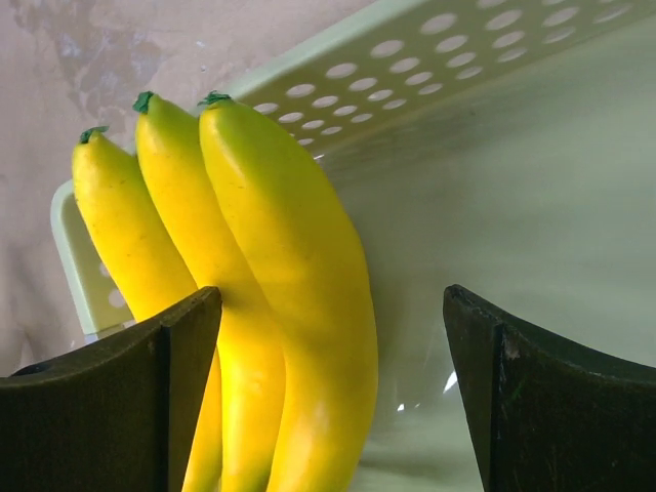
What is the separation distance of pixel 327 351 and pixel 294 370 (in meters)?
0.015

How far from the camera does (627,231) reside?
151mm

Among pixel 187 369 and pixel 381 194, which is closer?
pixel 187 369

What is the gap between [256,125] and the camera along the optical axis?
114 millimetres

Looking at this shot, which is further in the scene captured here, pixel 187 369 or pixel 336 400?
pixel 336 400

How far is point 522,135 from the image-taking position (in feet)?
0.530

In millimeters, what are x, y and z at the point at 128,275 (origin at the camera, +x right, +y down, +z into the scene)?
(-73, 8, 142)

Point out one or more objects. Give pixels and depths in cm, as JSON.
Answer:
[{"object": "bananas", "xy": [256, 256], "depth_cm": 12.2}]

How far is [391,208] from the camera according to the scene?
19.2cm

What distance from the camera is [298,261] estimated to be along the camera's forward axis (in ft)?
0.396

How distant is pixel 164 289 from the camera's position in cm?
14.4

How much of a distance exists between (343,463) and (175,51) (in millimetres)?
236

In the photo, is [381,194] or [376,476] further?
[376,476]

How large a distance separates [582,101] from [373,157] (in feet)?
0.284

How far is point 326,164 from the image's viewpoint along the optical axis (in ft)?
0.666

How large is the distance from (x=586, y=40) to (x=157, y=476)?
0.645ft

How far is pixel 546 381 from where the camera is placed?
0.255ft

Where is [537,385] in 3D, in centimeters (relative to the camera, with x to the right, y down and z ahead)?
(4.1, 2.7, 8.1)
